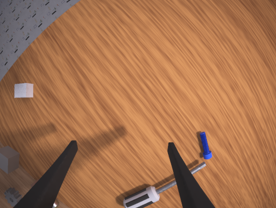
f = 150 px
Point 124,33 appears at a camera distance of 19.1cm.
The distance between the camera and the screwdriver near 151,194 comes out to 17.5cm.
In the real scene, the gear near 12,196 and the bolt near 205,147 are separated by 33.4cm, point to point.
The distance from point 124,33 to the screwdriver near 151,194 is 21.3cm.
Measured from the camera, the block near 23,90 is 17.3cm away.
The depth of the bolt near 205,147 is 18.7cm.
